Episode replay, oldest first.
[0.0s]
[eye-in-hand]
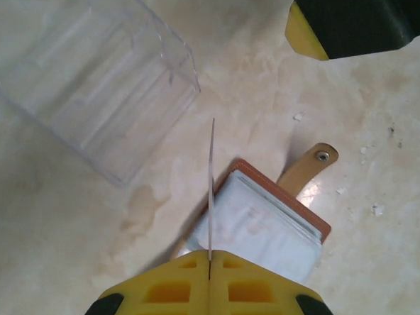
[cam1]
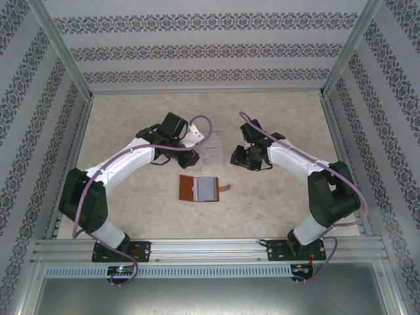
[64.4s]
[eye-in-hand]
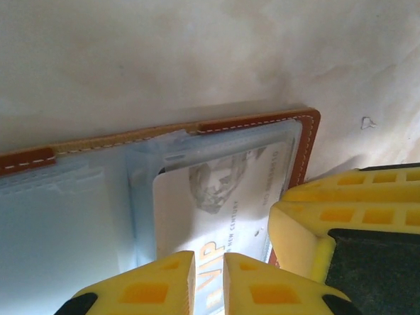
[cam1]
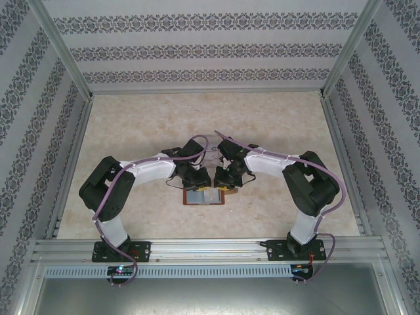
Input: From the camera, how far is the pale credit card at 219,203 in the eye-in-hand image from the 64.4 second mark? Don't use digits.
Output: Four inches.
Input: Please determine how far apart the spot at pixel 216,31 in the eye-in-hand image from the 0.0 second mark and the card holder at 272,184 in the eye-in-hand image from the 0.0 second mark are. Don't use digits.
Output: Six inches.
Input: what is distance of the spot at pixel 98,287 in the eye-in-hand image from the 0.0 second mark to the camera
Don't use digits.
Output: Eight inches.
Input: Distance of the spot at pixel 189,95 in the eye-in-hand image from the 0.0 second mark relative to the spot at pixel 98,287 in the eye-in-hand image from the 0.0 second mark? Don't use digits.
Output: Six inches.
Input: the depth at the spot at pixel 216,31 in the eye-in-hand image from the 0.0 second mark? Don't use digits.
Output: Ten inches.
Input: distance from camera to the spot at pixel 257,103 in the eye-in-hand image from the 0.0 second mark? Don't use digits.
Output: Ten inches.
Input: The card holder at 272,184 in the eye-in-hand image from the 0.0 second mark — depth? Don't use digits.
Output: Nine inches.
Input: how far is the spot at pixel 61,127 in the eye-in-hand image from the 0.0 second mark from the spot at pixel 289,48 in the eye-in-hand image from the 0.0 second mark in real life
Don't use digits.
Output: Eight inches.
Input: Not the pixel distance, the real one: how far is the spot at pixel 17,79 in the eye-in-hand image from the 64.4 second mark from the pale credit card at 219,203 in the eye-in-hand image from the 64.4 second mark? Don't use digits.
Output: Three inches.
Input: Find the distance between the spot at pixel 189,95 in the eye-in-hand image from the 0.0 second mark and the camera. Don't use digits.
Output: Nine inches.
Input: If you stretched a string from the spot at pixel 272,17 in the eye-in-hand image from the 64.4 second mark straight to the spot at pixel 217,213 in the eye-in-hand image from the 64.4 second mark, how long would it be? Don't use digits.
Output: Three inches.
